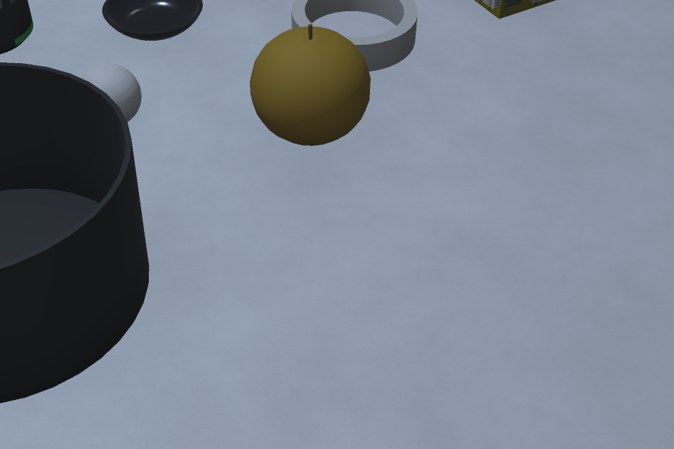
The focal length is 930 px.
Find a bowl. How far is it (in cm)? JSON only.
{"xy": [152, 17], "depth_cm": 73.1}
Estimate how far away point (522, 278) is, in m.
0.542
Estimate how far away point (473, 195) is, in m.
0.593
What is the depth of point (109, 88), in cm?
60.6
